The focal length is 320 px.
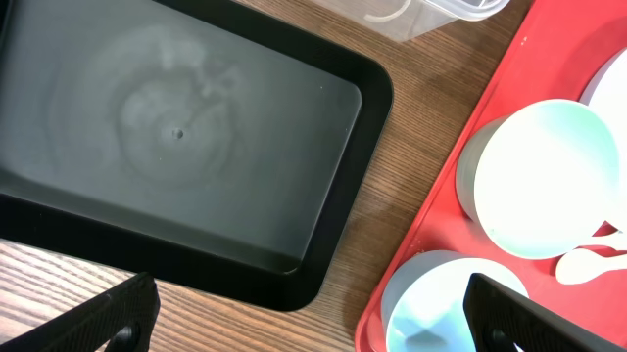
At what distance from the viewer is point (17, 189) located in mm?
229

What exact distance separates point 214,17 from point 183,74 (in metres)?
0.05

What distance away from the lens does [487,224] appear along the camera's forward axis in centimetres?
26.7

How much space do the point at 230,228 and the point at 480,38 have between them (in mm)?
254

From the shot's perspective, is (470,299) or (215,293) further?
(215,293)

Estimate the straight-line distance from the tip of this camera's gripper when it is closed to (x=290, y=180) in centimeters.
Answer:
16.2

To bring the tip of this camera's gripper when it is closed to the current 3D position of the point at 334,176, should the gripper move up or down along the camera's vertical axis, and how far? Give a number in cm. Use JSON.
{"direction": "up", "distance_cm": 3.4}

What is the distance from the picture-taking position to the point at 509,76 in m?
0.26

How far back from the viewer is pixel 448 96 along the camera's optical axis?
262 millimetres

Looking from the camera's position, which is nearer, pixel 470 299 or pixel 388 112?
pixel 470 299

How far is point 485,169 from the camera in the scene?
0.27 meters

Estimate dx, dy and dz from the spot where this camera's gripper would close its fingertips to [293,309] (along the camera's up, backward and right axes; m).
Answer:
(-0.062, -0.133, -0.014)

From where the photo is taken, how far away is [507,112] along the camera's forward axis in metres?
0.27

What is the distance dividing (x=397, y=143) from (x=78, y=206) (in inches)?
9.89

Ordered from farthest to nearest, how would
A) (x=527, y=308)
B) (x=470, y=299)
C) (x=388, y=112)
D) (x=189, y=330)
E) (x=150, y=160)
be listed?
1. (x=189, y=330)
2. (x=150, y=160)
3. (x=388, y=112)
4. (x=470, y=299)
5. (x=527, y=308)

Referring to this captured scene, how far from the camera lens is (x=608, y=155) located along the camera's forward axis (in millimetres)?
239

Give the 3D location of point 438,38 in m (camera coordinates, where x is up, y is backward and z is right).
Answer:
(0.111, -0.253, 0.100)

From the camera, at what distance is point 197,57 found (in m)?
0.23

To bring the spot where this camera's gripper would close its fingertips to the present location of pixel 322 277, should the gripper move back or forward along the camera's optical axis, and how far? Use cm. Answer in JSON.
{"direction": "forward", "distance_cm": 13.4}

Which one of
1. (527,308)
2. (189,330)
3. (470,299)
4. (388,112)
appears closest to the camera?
(527,308)

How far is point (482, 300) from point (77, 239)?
0.820ft

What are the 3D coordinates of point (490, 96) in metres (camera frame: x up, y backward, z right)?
(0.067, -0.264, 0.147)

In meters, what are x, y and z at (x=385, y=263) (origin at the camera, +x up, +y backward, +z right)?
(-0.076, -0.278, 0.062)

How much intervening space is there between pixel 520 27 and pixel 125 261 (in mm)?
349

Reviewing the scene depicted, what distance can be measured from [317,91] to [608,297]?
354 millimetres

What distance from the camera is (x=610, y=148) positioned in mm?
235
